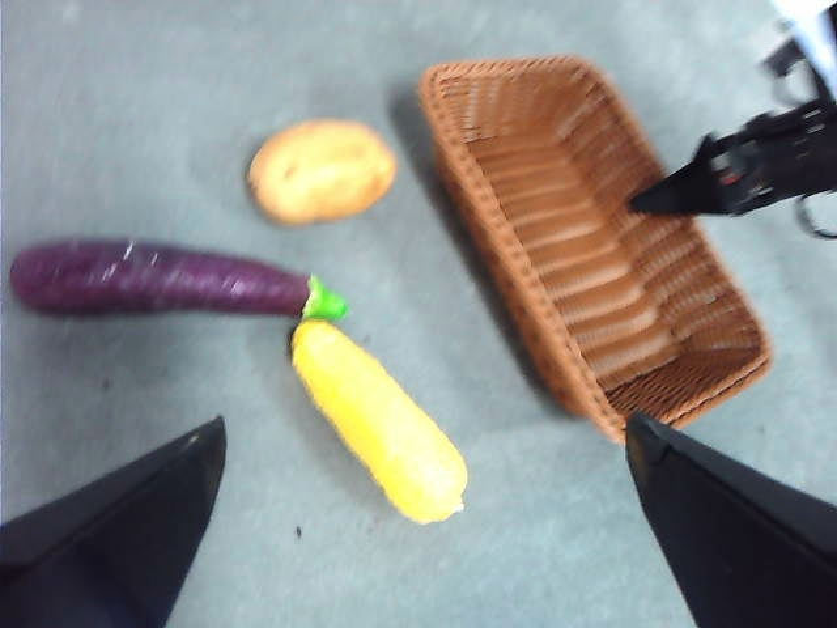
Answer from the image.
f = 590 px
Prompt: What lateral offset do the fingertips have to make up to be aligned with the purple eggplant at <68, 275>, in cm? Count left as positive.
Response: 17.3

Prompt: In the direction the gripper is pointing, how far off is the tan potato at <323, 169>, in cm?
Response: 25.7

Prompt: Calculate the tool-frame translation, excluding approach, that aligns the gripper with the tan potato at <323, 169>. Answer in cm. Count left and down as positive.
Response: [6.4, -2.8]

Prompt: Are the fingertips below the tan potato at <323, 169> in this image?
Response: yes

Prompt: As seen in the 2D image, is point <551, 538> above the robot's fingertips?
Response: no

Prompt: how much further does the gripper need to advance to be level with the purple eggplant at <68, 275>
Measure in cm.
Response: 16.1

